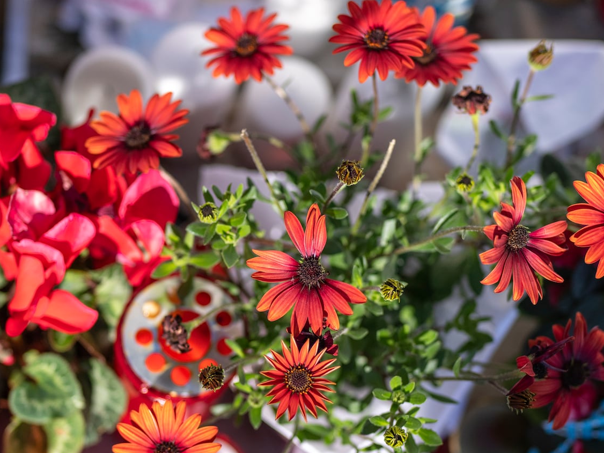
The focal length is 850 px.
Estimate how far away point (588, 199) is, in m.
0.355
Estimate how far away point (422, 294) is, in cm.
48.4
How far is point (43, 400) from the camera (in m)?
0.469
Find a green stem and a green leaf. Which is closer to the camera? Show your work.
Green stem: at (418, 139), depth: about 45.1 cm
Green leaf: at (104, 400), depth: about 50.0 cm
Comparison: 45.1 < 50.0
Closer: green stem
